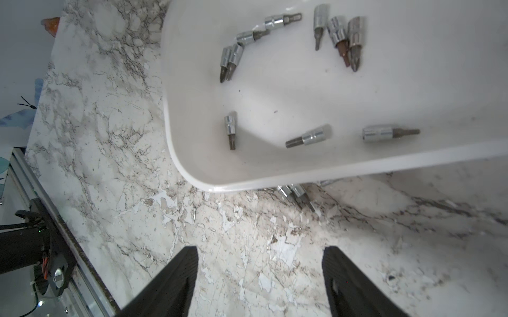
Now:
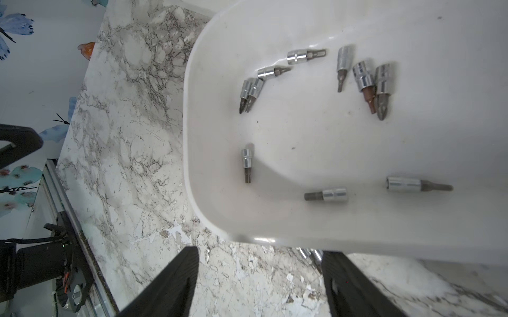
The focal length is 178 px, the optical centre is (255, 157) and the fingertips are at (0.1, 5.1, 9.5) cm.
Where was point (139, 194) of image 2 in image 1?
[119, 167]
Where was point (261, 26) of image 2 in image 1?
out of view
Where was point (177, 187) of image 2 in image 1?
[159, 154]
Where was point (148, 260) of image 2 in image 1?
[133, 230]
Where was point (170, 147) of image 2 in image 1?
[150, 115]
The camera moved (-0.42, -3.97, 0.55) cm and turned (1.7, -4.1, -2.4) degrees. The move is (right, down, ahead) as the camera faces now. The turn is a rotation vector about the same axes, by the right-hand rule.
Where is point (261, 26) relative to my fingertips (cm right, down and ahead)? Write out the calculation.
Same point in image 1: out of view, so can't triangulate
Depth by eye ≈ 14.2 cm
Right of the camera ≈ 0.5 cm
Down from the camera ≈ -9.7 cm
From the fingertips = (right, down, depth) - fingertips = (0.5, -9.7, 14.2) - (0.1, 5.1, 9.5) = (0.4, -14.8, 4.7) cm
Between the fingers? no
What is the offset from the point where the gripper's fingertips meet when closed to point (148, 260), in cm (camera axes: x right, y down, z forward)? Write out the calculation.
Same point in image 1: (133, 230)
Lens distortion: small, but non-square pixels can throw off triangulation
Depth by eye ≈ 25.4 cm
Right of the camera ≈ -15.3 cm
Down from the camera ≈ 13.7 cm
From the fingertips = (right, down, depth) - fingertips = (-15.3, 13.7, 25.4) - (0.1, 5.1, 9.5) = (-15.4, 8.6, 15.9) cm
Between the fingers? no
